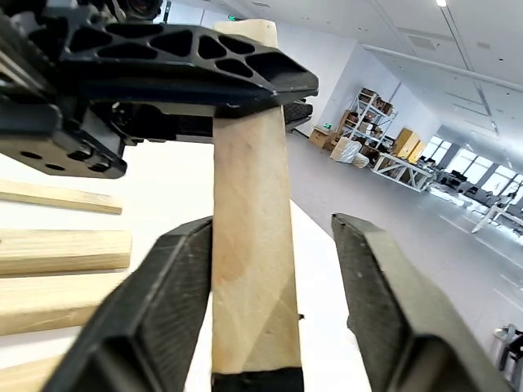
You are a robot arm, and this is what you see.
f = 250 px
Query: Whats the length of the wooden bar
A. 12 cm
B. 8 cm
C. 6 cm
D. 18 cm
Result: B
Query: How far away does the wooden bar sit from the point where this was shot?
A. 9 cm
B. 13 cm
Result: A
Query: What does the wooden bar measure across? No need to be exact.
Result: 3 cm.
